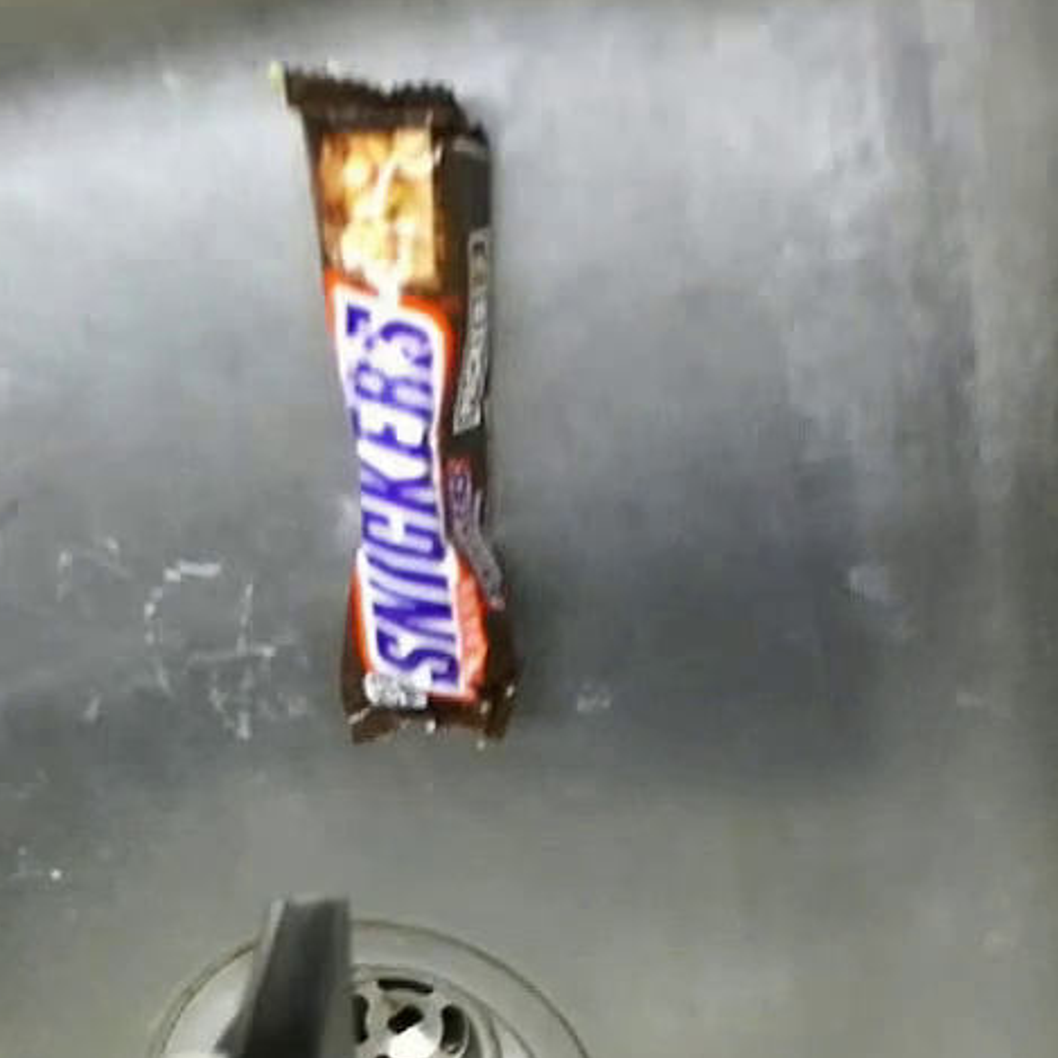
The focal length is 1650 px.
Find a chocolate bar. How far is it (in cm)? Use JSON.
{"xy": [407, 420], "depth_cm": 31.5}
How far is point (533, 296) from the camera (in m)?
0.327
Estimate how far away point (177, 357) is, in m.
0.336
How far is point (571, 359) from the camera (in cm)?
33.1
